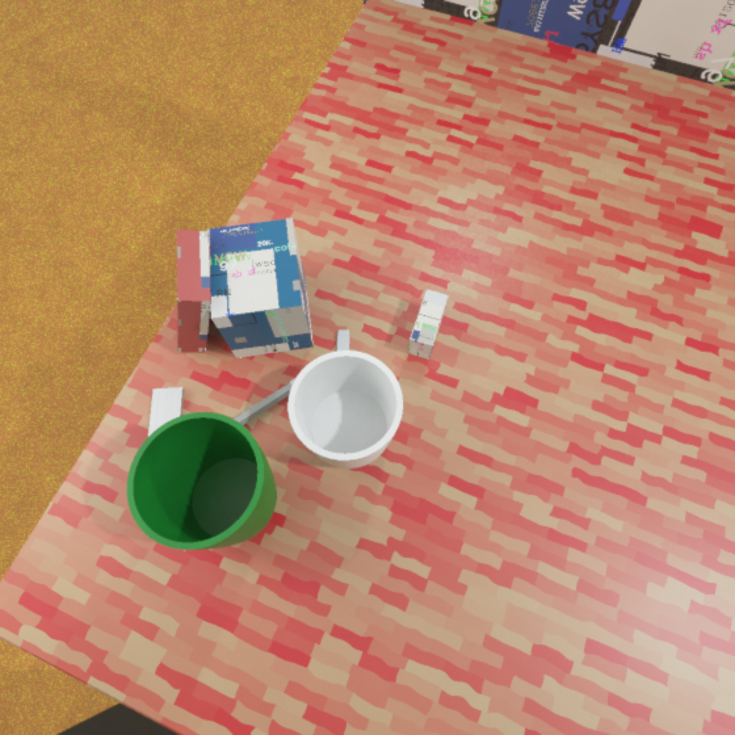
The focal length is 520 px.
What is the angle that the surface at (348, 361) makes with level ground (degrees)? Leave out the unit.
83

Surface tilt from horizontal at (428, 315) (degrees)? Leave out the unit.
0

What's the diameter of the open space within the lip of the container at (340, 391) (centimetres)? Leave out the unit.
8.4

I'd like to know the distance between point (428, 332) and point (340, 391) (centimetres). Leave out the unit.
10.1

